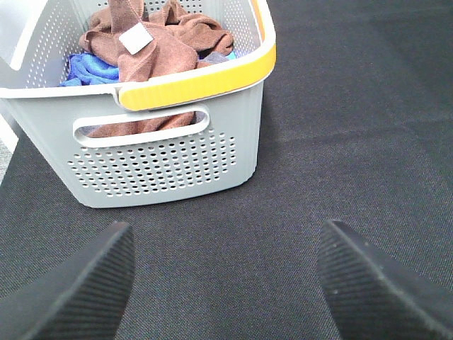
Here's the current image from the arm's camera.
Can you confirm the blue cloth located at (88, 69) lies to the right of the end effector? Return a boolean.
false
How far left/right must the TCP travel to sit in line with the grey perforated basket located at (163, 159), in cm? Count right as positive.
-6.0
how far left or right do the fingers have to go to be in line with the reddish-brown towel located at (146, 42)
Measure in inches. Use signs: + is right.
-3.8
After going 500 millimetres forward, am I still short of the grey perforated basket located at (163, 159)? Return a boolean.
false
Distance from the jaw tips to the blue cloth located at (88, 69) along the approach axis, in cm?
39.1
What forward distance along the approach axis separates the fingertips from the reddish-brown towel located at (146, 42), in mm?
372
